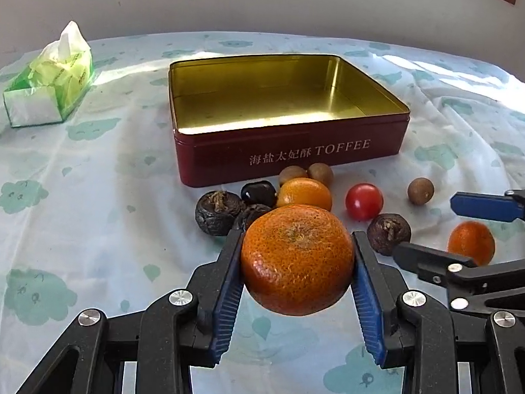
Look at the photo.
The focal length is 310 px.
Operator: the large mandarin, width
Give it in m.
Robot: 0.038
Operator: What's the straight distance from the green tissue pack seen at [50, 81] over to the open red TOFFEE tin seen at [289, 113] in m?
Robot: 0.307
